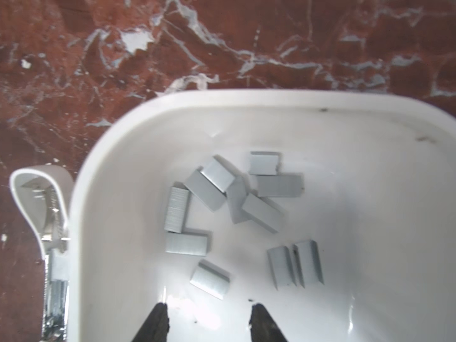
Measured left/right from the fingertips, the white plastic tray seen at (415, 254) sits 10.4 centimetres to the right.
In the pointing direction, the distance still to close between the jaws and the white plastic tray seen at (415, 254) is 1.8 centimetres.
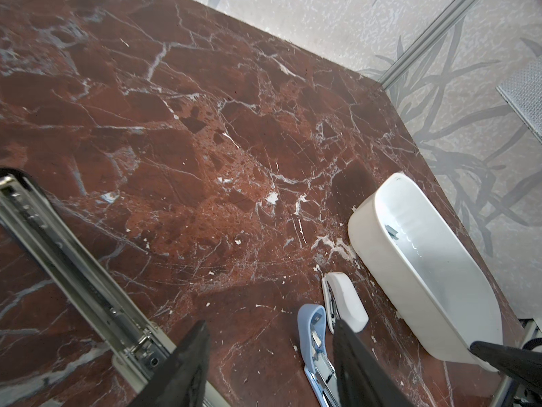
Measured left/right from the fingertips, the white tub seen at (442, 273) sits 29.7 centimetres to the right.
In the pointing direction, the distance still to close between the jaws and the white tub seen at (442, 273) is 23.2 centimetres.
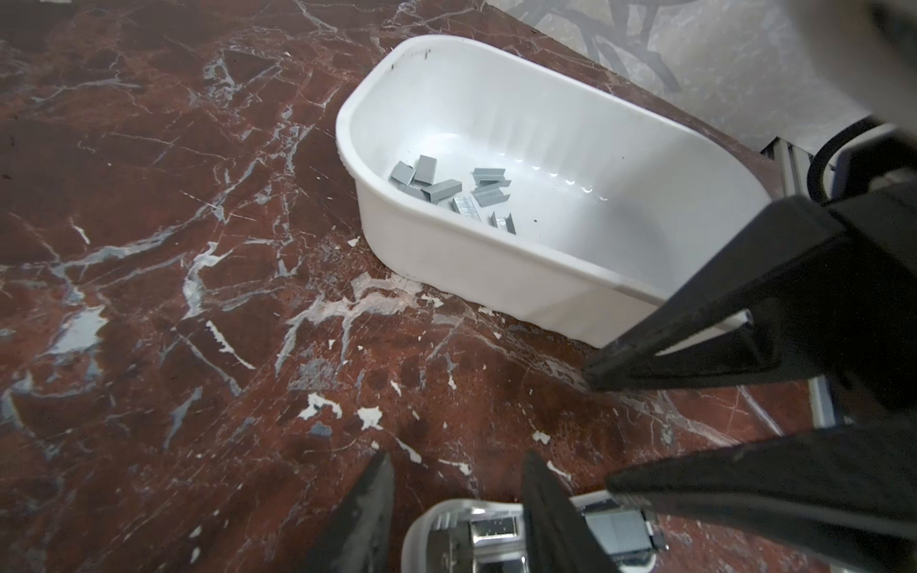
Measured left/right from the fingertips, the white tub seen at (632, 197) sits 14.6 centimetres to the right.
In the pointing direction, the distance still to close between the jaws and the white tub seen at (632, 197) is 20.1 centimetres.
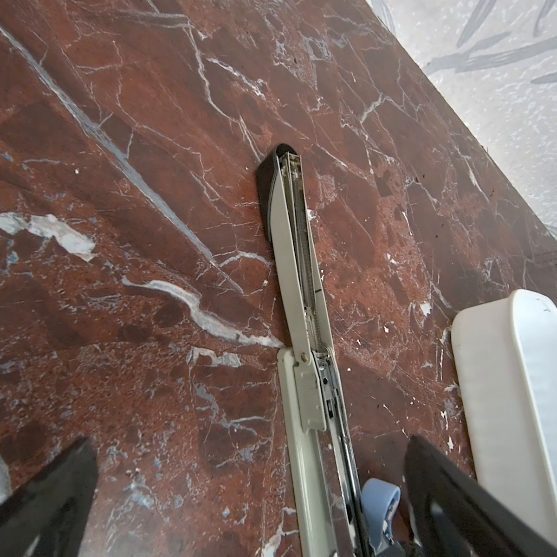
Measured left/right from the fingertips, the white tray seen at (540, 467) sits 23.7 centimetres to the right.
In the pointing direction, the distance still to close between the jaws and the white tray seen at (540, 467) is 9.6 centimetres.
